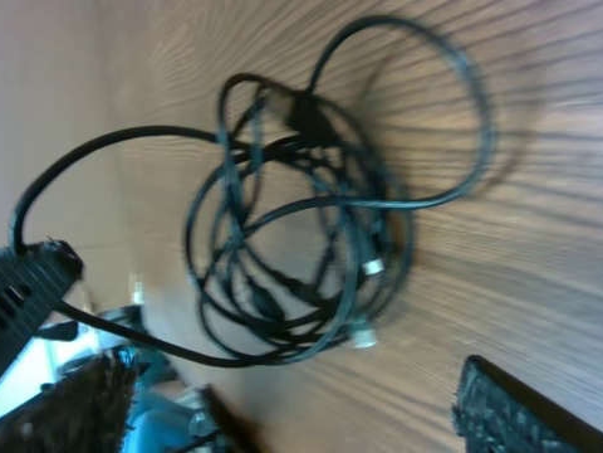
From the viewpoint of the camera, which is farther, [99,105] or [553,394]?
[99,105]

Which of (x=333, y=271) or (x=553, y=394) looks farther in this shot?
(x=333, y=271)

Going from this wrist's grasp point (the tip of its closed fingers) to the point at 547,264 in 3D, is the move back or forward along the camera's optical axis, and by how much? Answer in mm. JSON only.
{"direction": "forward", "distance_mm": 78}

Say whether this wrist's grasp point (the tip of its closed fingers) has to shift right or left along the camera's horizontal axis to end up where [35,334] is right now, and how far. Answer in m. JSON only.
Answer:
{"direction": "left", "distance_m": 0.101}

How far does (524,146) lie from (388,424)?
0.663 feet

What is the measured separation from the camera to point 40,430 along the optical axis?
0.200ft

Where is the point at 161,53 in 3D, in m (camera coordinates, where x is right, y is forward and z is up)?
(-0.185, 0.535, 0.228)

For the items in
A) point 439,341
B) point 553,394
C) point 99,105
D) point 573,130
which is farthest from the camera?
point 99,105

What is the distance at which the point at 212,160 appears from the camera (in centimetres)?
44.9

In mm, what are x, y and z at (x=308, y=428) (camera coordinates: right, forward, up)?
(7, 372, -184)

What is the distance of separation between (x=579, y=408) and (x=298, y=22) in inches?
10.87

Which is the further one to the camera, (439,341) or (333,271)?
(333,271)

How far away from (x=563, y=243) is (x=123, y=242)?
0.91 metres

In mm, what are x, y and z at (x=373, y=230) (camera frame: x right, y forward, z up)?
(43, 244, -3)

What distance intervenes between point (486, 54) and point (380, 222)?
4.05 inches

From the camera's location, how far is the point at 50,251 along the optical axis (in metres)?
0.15

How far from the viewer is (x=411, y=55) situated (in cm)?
21.2

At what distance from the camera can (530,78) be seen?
0.544 ft

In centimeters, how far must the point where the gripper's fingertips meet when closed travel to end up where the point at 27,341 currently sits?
12.0

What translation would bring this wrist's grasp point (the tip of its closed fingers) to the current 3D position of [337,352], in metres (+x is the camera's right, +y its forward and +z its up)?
(0.028, 0.218, -0.063)

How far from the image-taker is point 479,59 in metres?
0.18

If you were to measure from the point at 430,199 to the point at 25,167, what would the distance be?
0.85m

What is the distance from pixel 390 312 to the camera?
0.26 metres

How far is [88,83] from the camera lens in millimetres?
830

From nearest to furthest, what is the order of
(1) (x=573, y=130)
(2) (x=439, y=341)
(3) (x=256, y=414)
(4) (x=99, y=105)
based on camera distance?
(1) (x=573, y=130), (2) (x=439, y=341), (3) (x=256, y=414), (4) (x=99, y=105)

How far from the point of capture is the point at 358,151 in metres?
0.25

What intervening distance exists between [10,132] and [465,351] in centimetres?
88.4
